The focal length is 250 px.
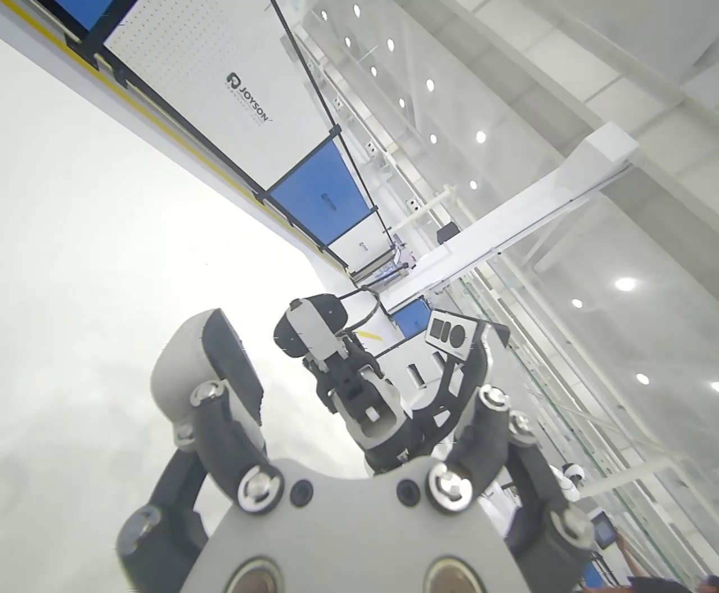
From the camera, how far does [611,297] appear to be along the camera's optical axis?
10.529ft

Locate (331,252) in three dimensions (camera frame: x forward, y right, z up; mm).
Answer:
(2921, -254, 603)

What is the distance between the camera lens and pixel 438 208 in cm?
463.0

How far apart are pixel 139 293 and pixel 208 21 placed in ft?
5.777

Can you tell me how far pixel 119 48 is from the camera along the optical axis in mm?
1173

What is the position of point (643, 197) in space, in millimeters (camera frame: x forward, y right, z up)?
(2518, 2920, 1081)

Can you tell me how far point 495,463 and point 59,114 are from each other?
1.430ft

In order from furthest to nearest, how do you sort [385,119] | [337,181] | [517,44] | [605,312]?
[385,119]
[605,312]
[517,44]
[337,181]

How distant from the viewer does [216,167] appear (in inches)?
65.00

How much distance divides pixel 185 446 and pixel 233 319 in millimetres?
257

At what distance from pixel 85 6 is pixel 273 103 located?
2.700 feet

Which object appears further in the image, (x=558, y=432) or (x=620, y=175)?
(x=558, y=432)

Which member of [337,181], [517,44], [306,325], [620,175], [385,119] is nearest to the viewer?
[306,325]

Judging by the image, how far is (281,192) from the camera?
2.018 m

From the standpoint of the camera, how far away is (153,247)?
0.856ft

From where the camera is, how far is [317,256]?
265.3cm

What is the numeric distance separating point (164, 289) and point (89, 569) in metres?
0.198

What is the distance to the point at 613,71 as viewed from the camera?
2.515 m

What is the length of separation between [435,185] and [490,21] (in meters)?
2.110

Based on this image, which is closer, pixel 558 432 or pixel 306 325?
pixel 306 325

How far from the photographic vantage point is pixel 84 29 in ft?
3.765

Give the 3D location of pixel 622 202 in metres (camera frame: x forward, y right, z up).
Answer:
(2.680, 2.885, 1.095)
